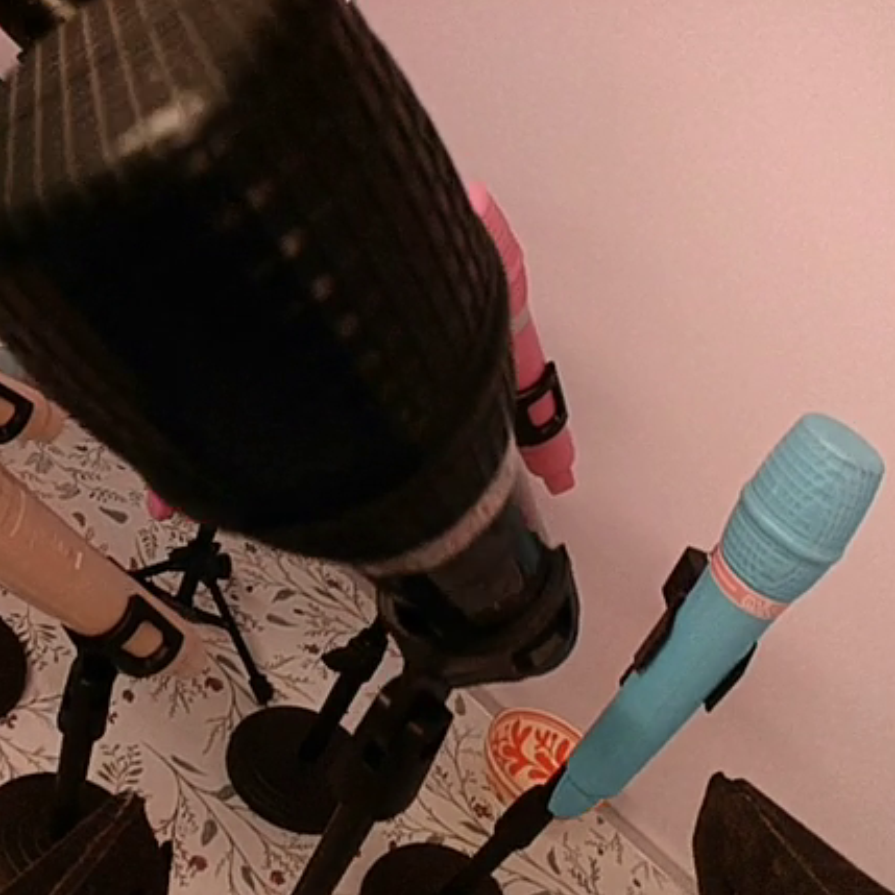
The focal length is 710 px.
Q1. Spin the picture half a turn in its own plane. Which side of the blue microphone seen at (x=797, y=516) is the deeper pink microphone seen at (x=547, y=447) on then, right or left?
A) right
B) left
A1. A) right

Q2. If the two vertical halves of the frame changed places, would the blue microphone seen at (x=797, y=516) be found to the right of the centre line?
A) yes
B) no
A2. B) no

